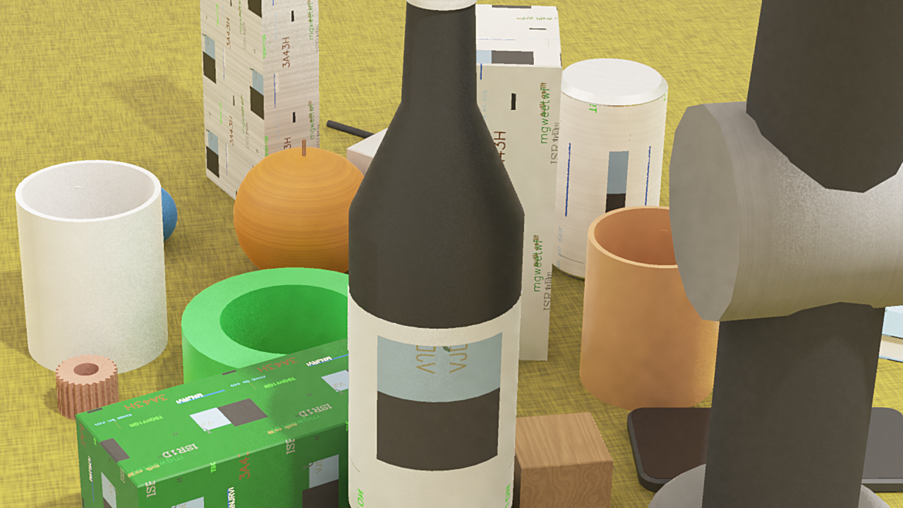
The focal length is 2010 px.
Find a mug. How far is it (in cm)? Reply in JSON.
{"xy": [641, 317], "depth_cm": 105.5}
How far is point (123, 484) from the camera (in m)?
0.907
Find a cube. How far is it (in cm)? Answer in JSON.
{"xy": [561, 463], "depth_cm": 95.3}
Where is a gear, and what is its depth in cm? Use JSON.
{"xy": [86, 384], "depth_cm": 105.1}
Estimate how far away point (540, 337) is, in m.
1.119
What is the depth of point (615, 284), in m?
1.055
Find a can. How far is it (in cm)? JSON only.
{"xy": [605, 149], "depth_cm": 116.6}
